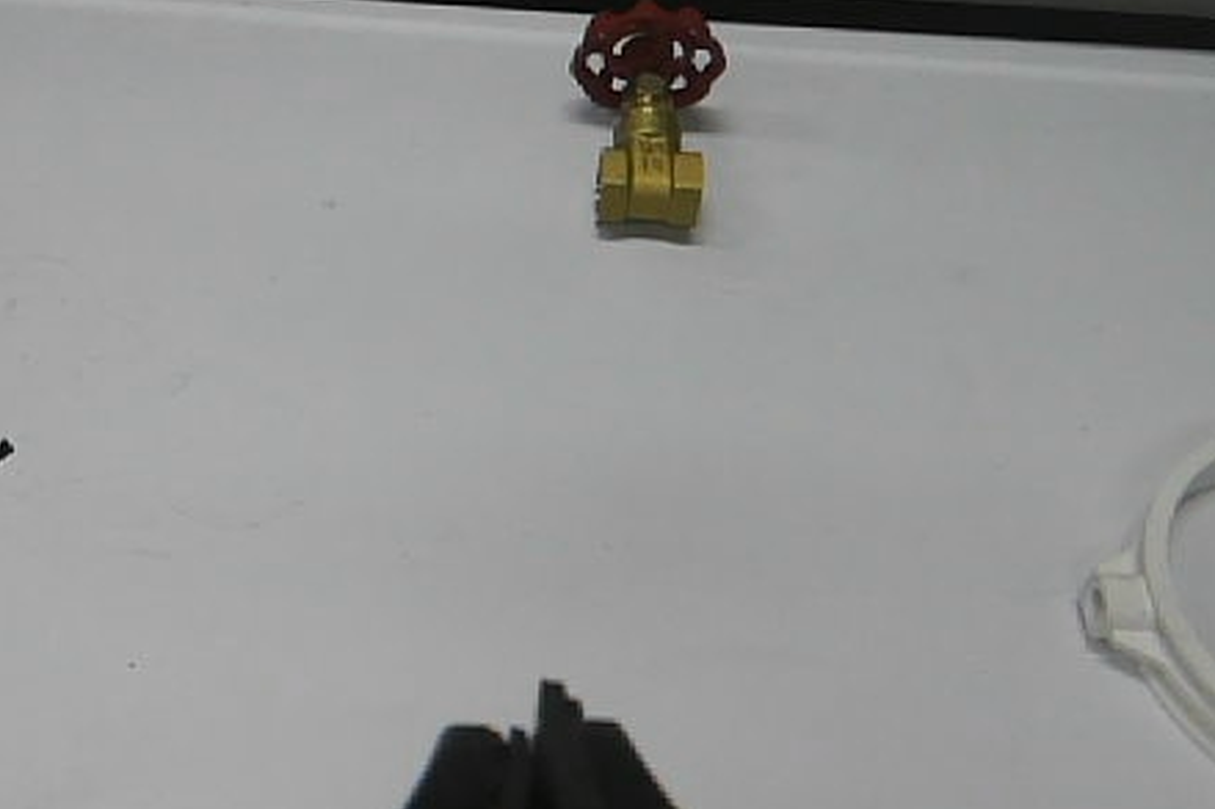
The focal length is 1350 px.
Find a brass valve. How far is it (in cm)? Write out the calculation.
Pixel: (650, 59)
Opposite edges: (622, 223), (658, 7)
Size in pixels = sqrt((658 - 622)**2 + (223 - 7)**2) = 219 px
Actual size ~ 7.5 cm
Depth = focal length * actual size / size in pixels = 1350 * 7.5 / 219 = 46.2 cm
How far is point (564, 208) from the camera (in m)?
0.468
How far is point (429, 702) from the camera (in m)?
0.350
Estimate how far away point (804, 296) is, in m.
0.449
